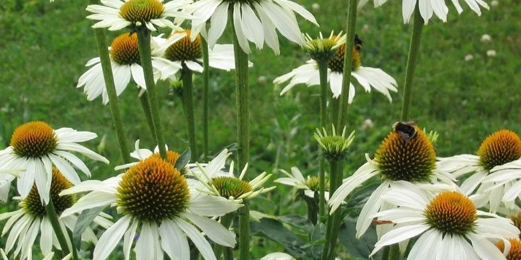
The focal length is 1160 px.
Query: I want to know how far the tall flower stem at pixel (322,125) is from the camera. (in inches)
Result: 29.0 inches from the camera.
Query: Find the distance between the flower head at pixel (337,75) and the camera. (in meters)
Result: Somewhere near 0.811 meters.
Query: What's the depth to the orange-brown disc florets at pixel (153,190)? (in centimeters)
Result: Estimated at 59.8 centimeters.
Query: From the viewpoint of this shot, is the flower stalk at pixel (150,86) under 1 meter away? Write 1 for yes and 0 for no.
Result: 1
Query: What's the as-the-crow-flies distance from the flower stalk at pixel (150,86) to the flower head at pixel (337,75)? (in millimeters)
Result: It comes to 214 millimeters.
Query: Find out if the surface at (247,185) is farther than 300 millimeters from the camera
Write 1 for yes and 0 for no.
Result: 1
